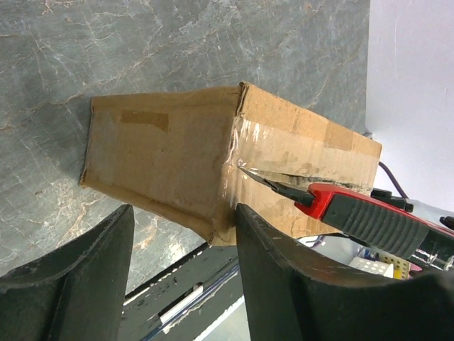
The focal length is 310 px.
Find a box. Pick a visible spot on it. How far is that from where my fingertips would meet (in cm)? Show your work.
Where the fingertips would meet: at (183, 209), depth ≈ 14.9 cm
Box: at (172, 141), depth ≈ 16.4 cm
Forward = object depth - fingertip depth = 16.4 - 14.9 = 1.5 cm
Right of the fingertips ≈ -0.6 cm
Down from the fingertips ≈ -3.4 cm
Straight-line distance = √(forward² + right² + down²) = √(1.5² + (-0.6)² + (-3.4)²) = 3.8 cm
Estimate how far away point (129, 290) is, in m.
0.32
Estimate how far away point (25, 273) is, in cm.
7.1
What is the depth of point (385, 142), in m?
0.71
